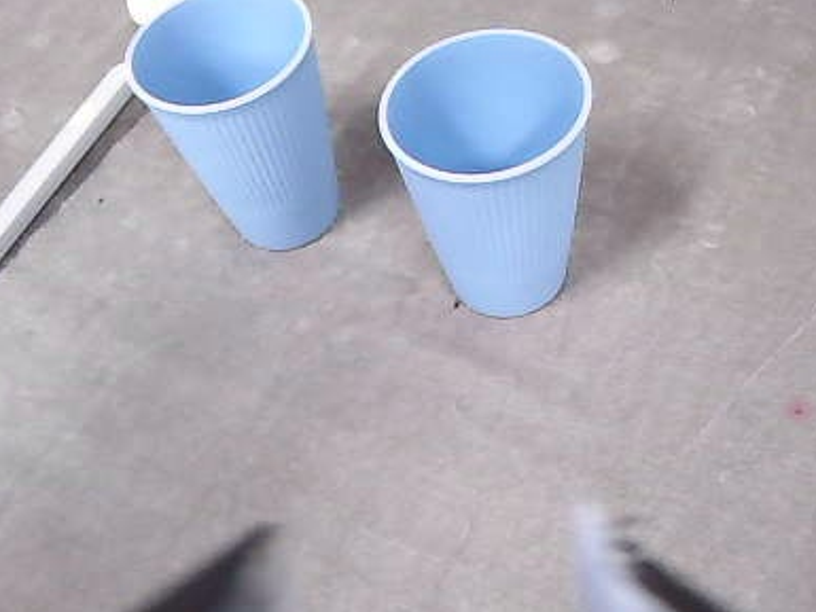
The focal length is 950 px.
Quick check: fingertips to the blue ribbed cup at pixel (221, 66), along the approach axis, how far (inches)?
~14.1 inches
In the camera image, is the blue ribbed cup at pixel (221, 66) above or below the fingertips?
above
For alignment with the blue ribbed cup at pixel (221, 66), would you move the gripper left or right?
left
